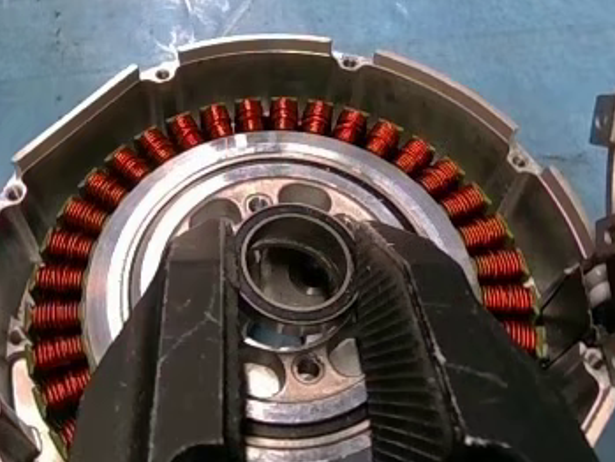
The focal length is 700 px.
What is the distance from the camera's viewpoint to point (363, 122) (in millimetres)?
126

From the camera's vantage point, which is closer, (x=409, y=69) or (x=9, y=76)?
(x=409, y=69)

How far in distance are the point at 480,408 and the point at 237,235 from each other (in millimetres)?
43

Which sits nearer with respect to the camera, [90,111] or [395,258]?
[395,258]

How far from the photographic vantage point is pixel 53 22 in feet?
0.561

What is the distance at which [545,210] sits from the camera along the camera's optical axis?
0.116 metres

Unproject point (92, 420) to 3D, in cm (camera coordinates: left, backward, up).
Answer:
(2.0, -6.3, -1.7)

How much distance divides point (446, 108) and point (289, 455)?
65 mm

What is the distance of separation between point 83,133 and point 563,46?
0.127 m

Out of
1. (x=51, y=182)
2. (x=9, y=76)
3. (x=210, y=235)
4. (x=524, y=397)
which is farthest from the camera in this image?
(x=9, y=76)

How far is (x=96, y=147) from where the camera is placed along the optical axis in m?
0.115

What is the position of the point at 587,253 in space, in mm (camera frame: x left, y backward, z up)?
(-41, -109, -3)

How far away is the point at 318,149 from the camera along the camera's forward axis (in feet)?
0.391

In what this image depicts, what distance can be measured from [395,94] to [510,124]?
2.0 centimetres

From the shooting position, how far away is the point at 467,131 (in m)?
0.123

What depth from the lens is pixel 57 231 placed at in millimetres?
109

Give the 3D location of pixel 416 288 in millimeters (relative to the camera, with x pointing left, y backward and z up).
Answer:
(-12, -78, -6)

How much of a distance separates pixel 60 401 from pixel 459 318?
57 mm

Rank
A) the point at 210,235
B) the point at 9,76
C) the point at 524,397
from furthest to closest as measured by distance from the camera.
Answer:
1. the point at 9,76
2. the point at 210,235
3. the point at 524,397

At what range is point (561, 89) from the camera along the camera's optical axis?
173 mm

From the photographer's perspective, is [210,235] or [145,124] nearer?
[210,235]

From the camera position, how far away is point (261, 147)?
118mm
